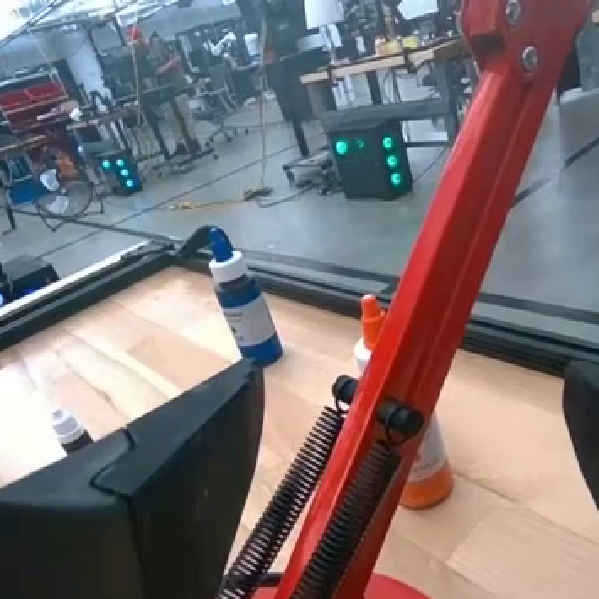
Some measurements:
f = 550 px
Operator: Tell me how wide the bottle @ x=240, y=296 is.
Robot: The bottle @ x=240, y=296 measures 3.3 centimetres across.
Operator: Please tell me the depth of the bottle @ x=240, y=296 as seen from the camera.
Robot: From the lens, the bottle @ x=240, y=296 is about 43.1 centimetres away.
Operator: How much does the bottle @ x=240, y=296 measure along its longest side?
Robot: The estimated length of the bottle @ x=240, y=296 is 11.9 centimetres.
